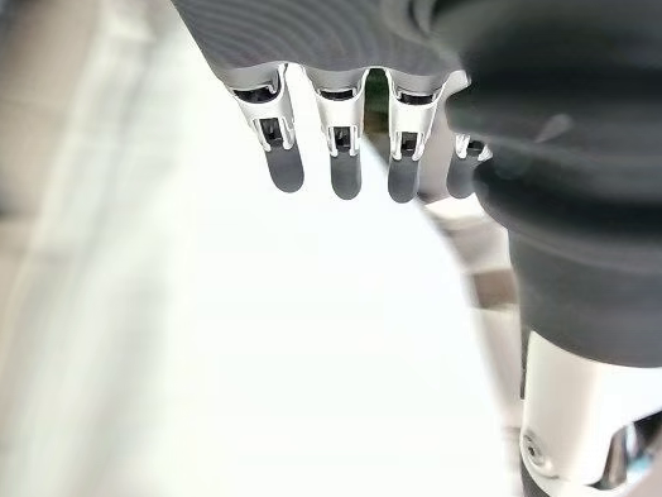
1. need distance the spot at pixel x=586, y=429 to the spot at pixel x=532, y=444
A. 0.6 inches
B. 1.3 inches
A. 0.6 inches
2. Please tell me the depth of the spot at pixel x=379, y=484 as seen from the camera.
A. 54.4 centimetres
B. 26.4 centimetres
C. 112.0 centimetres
A. 54.4 centimetres
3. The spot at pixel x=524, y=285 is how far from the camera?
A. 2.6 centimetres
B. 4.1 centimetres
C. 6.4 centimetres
C. 6.4 centimetres
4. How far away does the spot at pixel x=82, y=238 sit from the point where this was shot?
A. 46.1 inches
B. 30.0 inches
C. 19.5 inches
C. 19.5 inches
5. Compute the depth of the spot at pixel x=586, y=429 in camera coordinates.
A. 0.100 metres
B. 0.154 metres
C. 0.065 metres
C. 0.065 metres
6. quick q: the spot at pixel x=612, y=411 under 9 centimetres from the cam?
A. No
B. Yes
B. Yes
